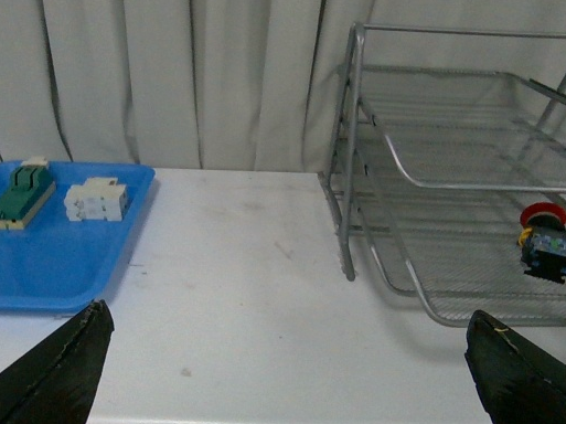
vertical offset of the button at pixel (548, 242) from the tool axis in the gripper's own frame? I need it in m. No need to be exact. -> 0.14 m down
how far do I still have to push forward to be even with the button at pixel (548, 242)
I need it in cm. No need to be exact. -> 23 cm
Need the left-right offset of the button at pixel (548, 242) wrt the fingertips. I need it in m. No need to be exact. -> 0.25 m right
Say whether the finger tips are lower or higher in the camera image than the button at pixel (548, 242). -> lower
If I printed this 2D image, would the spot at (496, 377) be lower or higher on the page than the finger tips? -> lower
